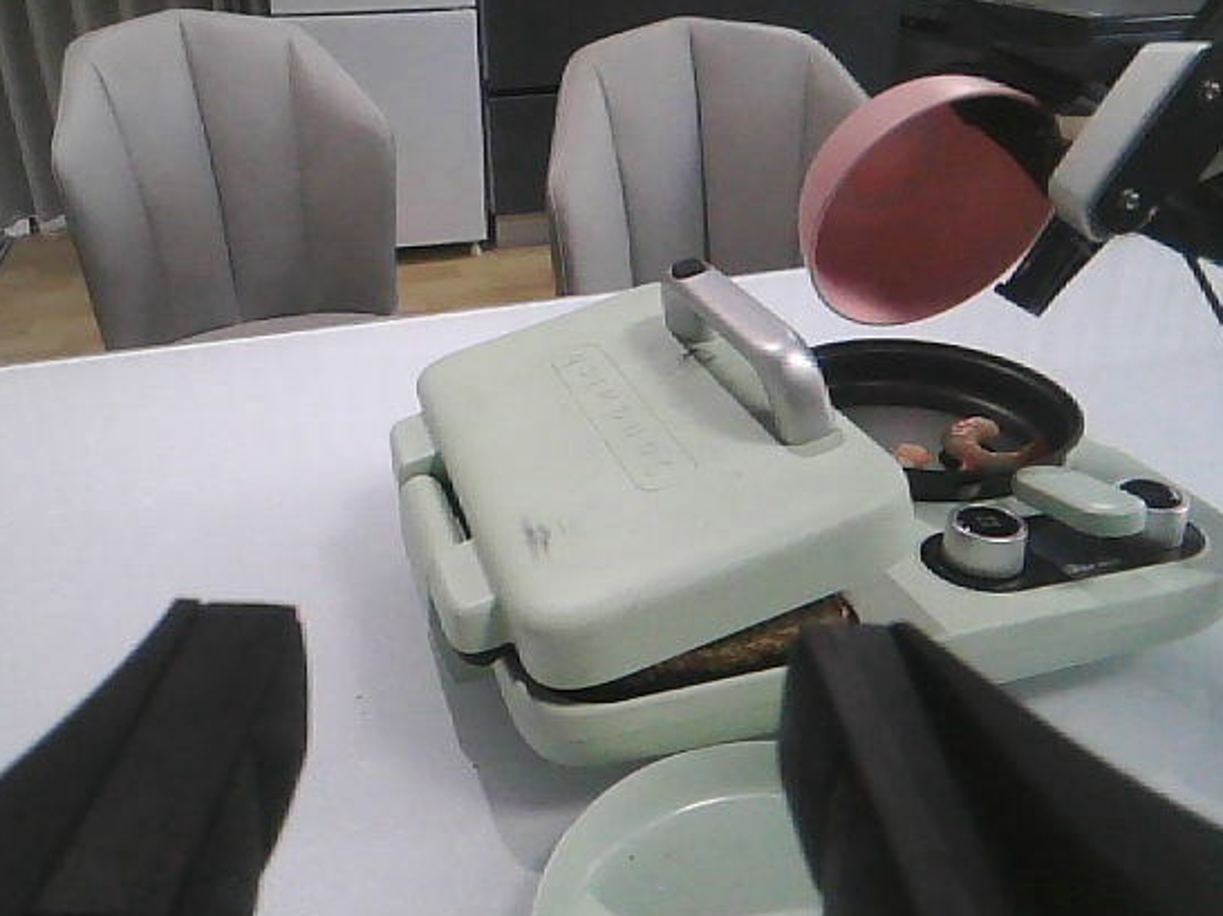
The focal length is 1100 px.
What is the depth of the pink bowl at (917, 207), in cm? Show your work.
True span ~ 12.0 cm
Opposite edges: (926, 77), (926, 316)
Apparent span = 316 - 77 = 239 px
Distance from the camera = focal length * true span / apparent span = 1100 * 12.0 / 239 = 55.2 cm
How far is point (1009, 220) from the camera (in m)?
0.54
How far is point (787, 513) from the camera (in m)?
0.41
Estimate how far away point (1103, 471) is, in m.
0.56
